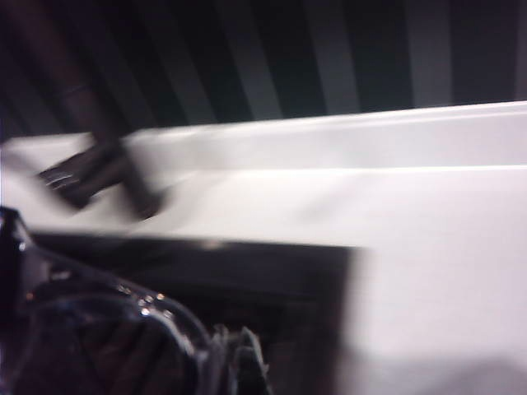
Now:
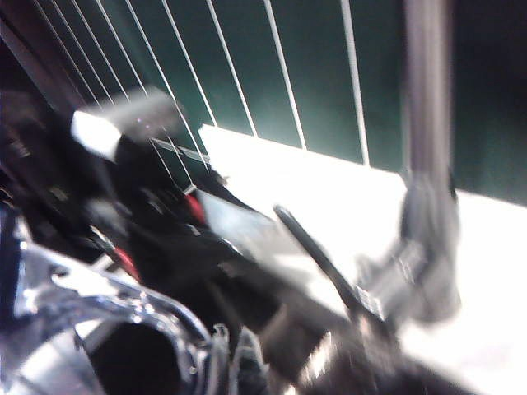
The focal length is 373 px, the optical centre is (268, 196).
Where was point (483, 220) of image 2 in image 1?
[176, 143]
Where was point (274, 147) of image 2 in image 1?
[35, 141]
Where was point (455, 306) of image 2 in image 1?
[164, 202]
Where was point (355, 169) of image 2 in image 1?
hidden
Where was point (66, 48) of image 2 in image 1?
out of view
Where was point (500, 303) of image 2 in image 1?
[197, 195]
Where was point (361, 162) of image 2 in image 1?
hidden
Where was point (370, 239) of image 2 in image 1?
hidden
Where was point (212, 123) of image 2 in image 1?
out of view
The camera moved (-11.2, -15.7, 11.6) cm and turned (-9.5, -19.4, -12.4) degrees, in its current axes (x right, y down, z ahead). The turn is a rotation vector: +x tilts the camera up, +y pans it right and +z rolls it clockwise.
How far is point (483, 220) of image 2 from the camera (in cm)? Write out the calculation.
Match in image 1: (176, 143)
Lens distortion: small
Without the rotation = (176, 143) rotated by (9.5, 19.4, 12.4) degrees = (323, 74)
Parallax in x = 323 - 483 = -160 px
Pixels from centre = 323 - 268 = 55 px
Depth = (focal length · move right - pixels from centre · move ahead) / parallax = (373 · (-11.2) - 55 · 11.6) / (-160) = (-4177.6 - 638) / (-160) = -4815.6 / (-160) = 30.1 cm
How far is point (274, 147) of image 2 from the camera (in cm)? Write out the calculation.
Match in image 1: (35, 141)
Lens distortion: small
Without the rotation = (35, 141) rotated by (9.5, 19.4, 12.4) degrees = (199, 55)
Parallax in y = 55 - 147 = -92 px
Pixels from centre = 55 - 196 = -141 px
Depth = (focal length · move down - pixels from centre · move ahead) / parallax = (373 · (-15.7) - (-141) · 11.6) / (-92) = (-5856.1 - (-1635.6)) / (-92) = -4220.5 / (-92) = 45.9 cm
